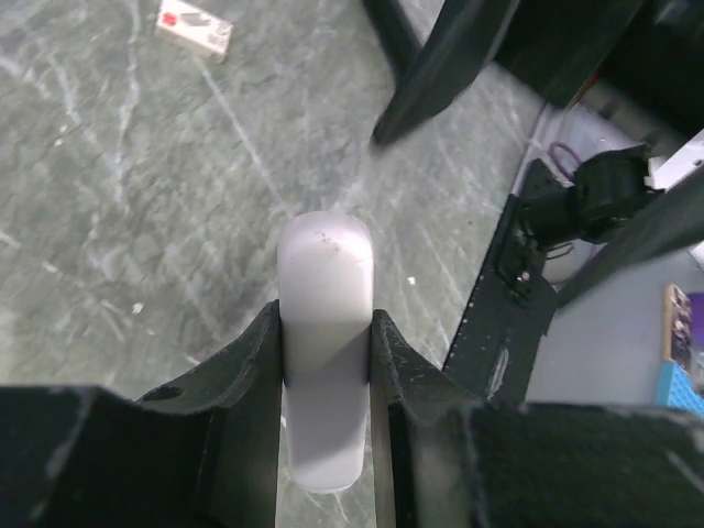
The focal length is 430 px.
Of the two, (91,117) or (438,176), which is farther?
(438,176)

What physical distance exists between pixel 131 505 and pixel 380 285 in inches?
14.77

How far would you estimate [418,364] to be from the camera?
0.099 meters

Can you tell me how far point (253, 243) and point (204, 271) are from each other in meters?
0.046

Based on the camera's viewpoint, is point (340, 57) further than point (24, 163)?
Yes

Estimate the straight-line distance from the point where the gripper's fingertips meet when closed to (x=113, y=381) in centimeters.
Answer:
19.8

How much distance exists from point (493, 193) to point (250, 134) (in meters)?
0.305

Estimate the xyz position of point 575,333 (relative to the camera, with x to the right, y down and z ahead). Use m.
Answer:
(0.292, 0.087, 0.554)

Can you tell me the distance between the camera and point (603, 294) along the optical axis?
61.1 cm

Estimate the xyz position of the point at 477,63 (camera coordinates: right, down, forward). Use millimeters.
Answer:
(51, -82, 172)

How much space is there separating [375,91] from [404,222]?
0.143 m

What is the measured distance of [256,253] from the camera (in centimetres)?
34.2

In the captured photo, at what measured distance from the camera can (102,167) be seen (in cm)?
29.5

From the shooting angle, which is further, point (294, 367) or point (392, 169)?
point (392, 169)

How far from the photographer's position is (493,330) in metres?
0.466

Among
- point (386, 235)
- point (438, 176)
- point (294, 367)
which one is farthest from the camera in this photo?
point (438, 176)

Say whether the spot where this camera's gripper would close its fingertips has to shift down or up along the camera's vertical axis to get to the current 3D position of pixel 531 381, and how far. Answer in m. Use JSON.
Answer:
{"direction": "down", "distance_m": 0.112}

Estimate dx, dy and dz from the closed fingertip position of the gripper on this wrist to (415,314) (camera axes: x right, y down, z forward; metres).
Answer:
(0.068, 0.028, 0.268)

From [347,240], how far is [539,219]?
0.456 m

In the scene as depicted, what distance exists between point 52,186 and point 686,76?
33.7 cm

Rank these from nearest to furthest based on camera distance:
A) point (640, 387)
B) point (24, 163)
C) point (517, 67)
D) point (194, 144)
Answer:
point (517, 67), point (24, 163), point (194, 144), point (640, 387)

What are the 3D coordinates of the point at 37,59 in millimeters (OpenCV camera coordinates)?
(-210, -139, 286)

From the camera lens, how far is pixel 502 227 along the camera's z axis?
0.513 m

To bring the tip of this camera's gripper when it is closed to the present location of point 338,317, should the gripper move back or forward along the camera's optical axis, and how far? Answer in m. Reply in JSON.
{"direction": "back", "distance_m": 0.022}

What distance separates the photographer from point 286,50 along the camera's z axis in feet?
1.311

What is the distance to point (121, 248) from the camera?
0.953 feet

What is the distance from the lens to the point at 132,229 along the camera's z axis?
297mm
